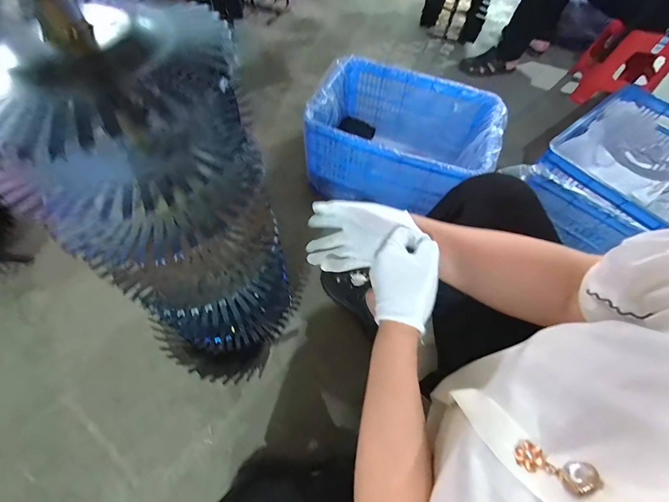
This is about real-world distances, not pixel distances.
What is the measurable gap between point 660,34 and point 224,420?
6.264 feet

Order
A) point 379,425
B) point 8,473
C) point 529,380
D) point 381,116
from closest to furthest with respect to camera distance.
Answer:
point 529,380
point 379,425
point 8,473
point 381,116

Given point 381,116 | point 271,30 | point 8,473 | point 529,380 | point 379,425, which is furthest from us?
point 271,30

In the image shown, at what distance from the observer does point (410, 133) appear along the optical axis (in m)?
1.081

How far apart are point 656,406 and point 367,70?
101.7 centimetres

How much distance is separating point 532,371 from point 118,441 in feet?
2.580

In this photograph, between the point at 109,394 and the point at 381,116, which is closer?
the point at 109,394

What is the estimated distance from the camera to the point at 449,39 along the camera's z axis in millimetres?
1583

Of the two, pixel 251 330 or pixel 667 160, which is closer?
pixel 251 330

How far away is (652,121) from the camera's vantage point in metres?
1.156

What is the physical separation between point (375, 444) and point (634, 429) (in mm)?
187

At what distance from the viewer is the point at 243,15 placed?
1.420 m

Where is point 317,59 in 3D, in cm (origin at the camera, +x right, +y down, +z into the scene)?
(-8.9, -101.2, 164.5)

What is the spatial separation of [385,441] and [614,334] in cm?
19.9

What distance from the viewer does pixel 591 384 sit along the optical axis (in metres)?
0.204

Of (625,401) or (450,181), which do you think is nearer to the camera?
(625,401)

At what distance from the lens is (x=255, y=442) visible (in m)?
0.659

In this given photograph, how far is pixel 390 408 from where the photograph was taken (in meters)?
0.288

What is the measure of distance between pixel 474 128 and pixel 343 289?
2.182 feet

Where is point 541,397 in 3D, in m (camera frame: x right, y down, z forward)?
(0.148, 0.105, 0.221)

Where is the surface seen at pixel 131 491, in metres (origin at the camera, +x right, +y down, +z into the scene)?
(-0.386, 0.457, 0.591)

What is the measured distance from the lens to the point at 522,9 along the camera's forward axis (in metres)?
1.417

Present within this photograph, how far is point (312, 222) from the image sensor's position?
0.527 m
